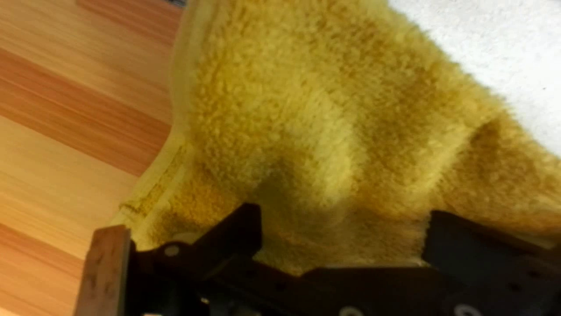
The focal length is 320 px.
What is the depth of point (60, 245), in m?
0.17
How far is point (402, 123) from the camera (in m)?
0.12
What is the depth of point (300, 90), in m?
0.12
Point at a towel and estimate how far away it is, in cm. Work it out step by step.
Position in the image: (315, 109)
Edge pixels: (168, 137), (531, 137)
Size in the image = 531 - 168 = 363 px
Actual size: about 13.7 cm
Depth = focal length * actual size / size in the image = 320 * 13.7 / 363 = 12.1 cm
